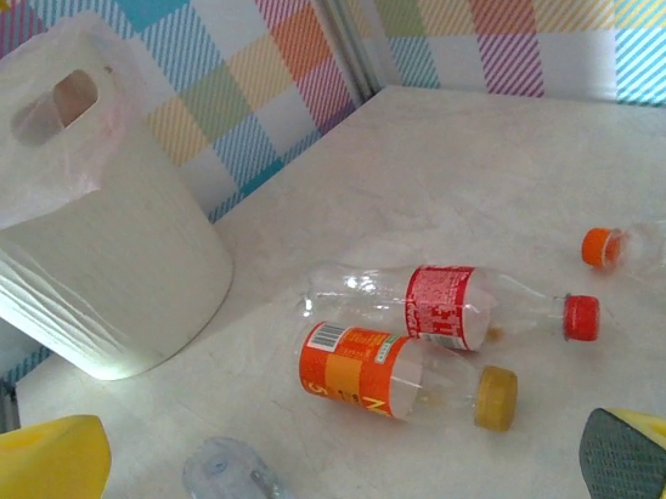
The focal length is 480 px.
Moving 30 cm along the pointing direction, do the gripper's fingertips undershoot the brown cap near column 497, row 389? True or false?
false
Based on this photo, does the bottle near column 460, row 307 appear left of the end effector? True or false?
false
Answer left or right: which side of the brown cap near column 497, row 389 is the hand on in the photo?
left
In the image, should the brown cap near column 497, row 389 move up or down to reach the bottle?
up
